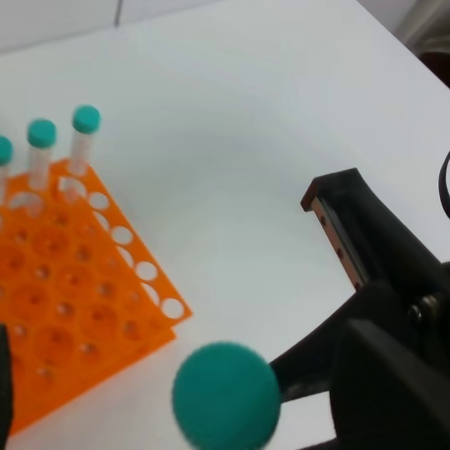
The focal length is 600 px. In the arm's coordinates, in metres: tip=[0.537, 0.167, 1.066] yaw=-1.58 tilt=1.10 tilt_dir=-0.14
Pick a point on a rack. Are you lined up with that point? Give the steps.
Rack: at (35, 313)
Where the gripper would land if it went straight down: below the picture
Offset right in the picture ≈ -0.023 m
Offset up in the picture ≈ 0.156 m
Picture right, in the arm's axes = (cos(yaw), sin(yaw)) = (cos(-1.58), sin(-1.58)) = (-0.009, -1.000)
Picture up, in the arm's axes = (-sin(yaw), cos(yaw)) = (1.000, -0.009)
Move = offset right · picture right + offset up · picture up = -0.023 · (-0.009, -1.000) + 0.156 · (1.000, -0.009) = (0.156, 0.022) m
New position = tip + move = (0.537, 0.167) + (0.156, 0.022) = (0.693, 0.189) m
Distance to move = √(0.156² + 0.022²) = 0.158 m
Lined up (within 0.02 m)? 0.158 ≥ 0.02, so no
